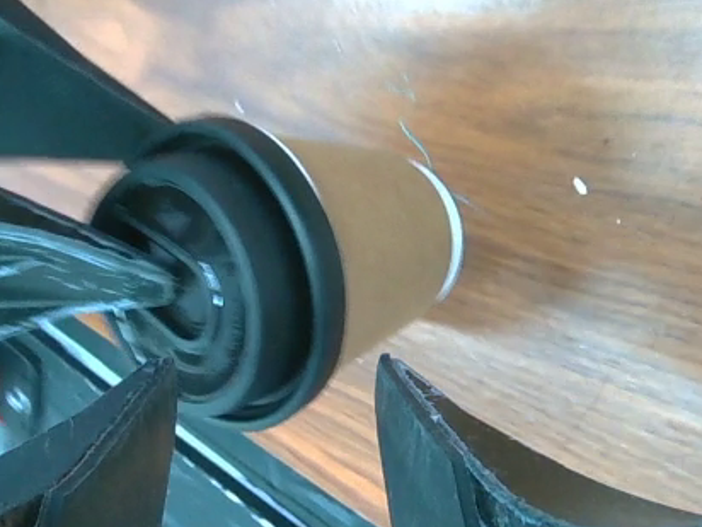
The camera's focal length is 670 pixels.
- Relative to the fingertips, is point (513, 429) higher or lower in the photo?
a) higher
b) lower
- b
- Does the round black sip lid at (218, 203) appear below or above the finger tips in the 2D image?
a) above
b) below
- a
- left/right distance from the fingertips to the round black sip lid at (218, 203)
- 13mm left
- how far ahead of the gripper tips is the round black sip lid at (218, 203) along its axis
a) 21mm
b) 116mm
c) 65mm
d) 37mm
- d
